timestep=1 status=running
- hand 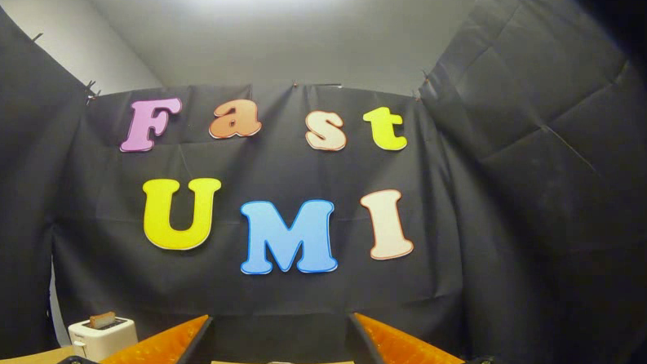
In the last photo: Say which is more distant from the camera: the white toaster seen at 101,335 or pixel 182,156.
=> Pixel 182,156.
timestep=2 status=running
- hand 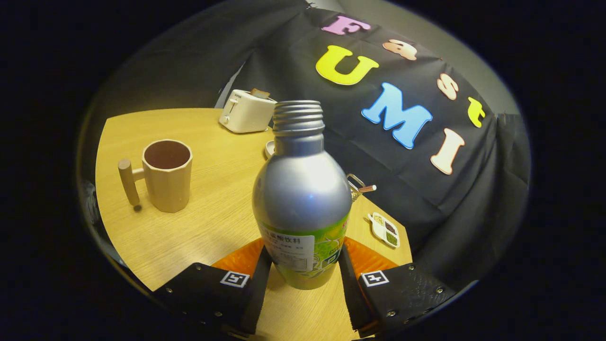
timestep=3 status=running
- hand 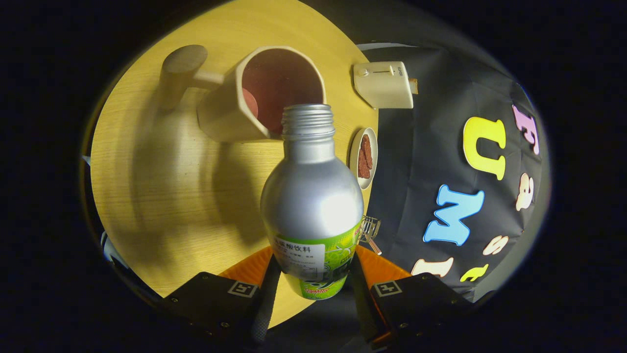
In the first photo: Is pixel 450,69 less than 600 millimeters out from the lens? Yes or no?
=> No.
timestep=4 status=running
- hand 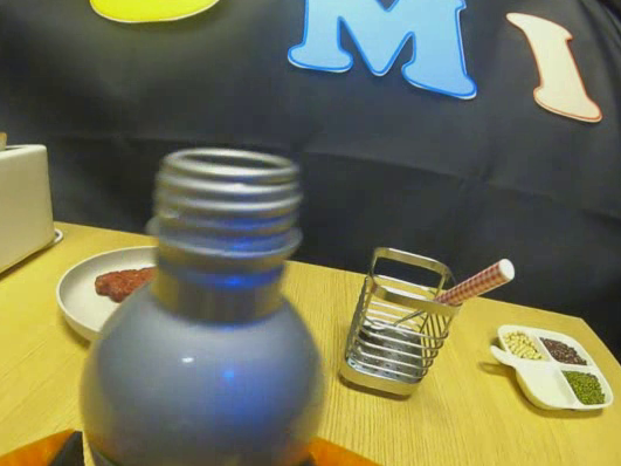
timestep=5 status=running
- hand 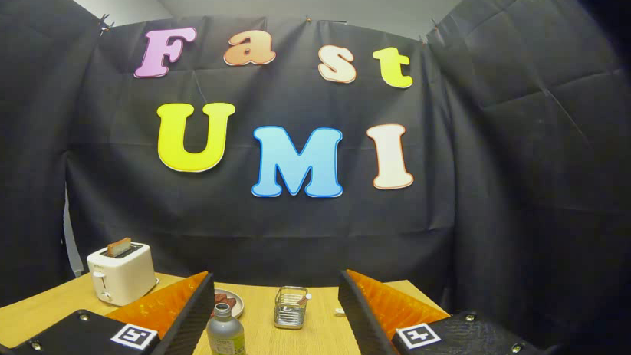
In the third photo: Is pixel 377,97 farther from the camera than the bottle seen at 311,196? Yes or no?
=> Yes.
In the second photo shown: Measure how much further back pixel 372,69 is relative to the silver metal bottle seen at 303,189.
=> 489 millimeters.
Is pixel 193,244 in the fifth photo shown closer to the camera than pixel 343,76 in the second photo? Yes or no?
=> No.
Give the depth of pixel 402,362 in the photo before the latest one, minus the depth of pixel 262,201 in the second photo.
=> 194 millimeters.
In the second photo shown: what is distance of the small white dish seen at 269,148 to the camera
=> 518 millimeters.
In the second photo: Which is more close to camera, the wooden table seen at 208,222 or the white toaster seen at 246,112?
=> The wooden table.
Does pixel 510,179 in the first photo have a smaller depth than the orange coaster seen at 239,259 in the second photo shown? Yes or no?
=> No.
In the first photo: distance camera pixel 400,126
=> 1149 millimeters.
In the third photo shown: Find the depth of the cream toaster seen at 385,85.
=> 346 millimeters.
